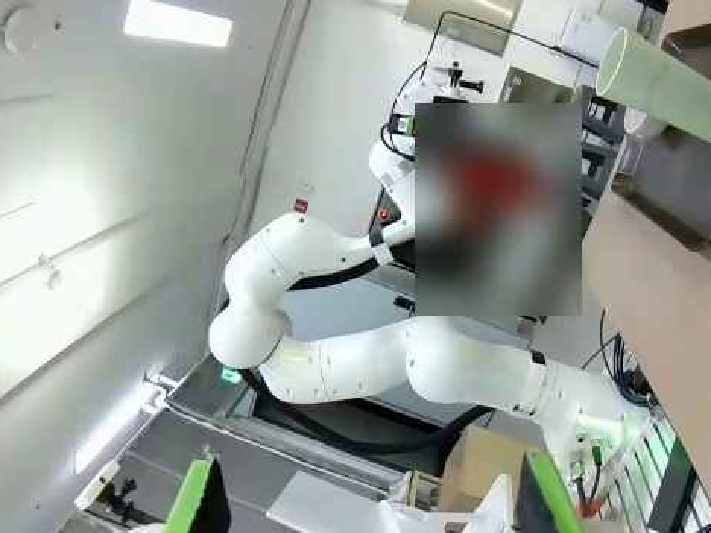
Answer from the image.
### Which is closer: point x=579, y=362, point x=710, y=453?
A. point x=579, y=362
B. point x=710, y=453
B

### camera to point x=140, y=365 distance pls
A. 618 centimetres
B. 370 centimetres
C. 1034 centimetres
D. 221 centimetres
B

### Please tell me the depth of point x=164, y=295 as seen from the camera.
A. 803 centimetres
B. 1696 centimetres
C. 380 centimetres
C

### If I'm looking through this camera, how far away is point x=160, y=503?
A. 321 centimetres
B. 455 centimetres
A

